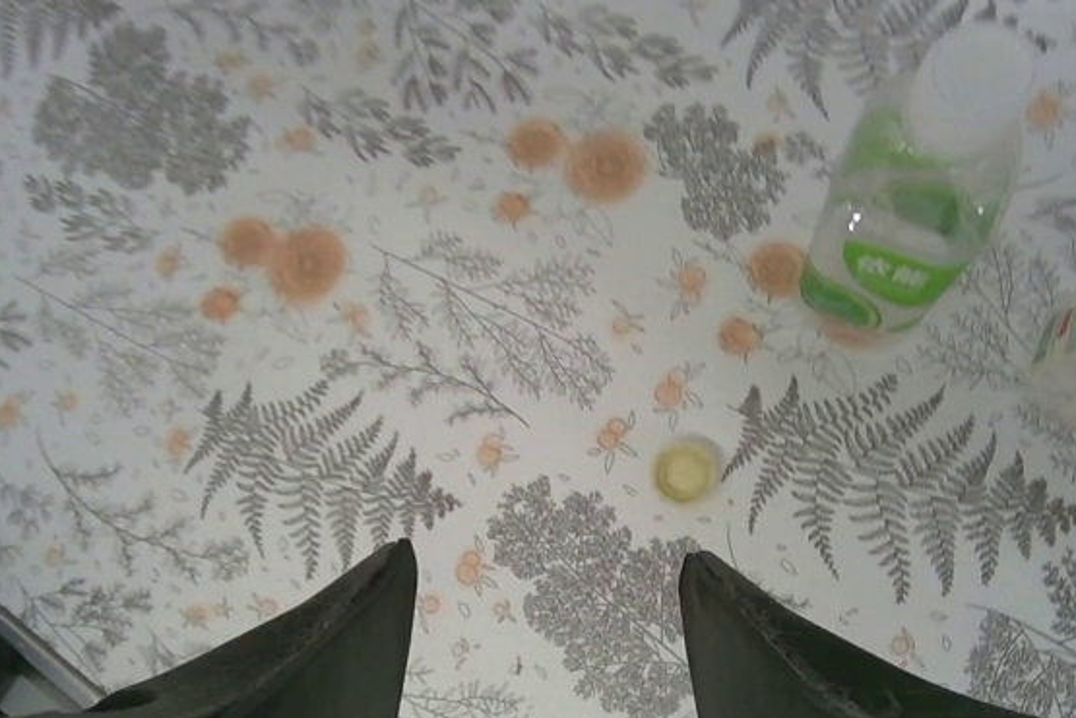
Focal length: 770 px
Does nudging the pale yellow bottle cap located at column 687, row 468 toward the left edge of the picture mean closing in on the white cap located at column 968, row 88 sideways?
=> No.
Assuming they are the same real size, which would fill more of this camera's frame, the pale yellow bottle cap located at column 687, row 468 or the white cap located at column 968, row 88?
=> The white cap.
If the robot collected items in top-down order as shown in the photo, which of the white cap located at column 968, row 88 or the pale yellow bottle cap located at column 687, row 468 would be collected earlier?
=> The white cap.
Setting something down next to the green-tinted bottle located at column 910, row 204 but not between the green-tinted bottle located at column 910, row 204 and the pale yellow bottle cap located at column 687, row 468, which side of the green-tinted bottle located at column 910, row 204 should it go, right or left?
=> Right.
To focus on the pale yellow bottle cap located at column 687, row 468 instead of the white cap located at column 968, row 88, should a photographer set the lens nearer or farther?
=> Farther.
